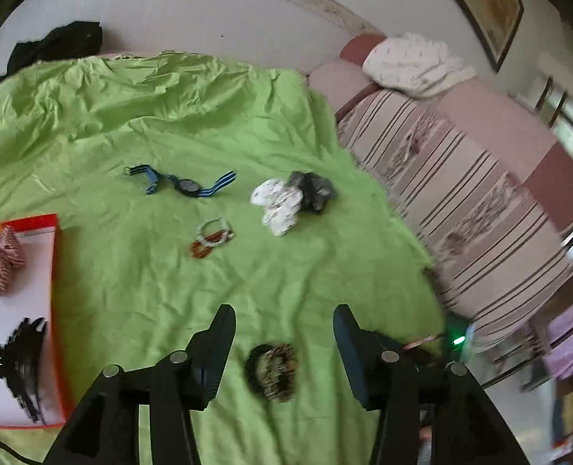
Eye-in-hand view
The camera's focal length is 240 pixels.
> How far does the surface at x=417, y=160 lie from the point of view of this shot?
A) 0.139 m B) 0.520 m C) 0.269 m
B) 0.520 m
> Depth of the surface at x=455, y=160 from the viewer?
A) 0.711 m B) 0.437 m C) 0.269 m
B) 0.437 m
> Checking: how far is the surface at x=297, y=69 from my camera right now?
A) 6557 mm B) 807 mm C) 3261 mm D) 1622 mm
B) 807 mm
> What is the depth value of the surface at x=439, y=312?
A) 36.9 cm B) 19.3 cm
A) 36.9 cm
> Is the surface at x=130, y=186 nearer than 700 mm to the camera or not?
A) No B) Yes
B) Yes
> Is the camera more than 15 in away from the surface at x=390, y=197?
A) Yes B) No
A) Yes
